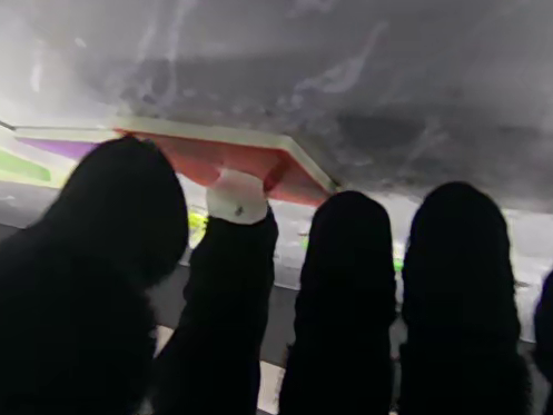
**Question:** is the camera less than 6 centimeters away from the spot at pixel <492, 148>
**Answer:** no

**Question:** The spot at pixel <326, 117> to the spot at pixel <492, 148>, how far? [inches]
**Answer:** 1.0 inches

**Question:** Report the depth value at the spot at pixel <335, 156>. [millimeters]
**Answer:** 116 millimeters

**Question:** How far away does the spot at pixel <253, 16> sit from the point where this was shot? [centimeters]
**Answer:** 7.2 centimeters

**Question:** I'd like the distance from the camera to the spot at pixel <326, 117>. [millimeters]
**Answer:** 97 millimeters

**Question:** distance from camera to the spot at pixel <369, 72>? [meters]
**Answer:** 0.079 meters

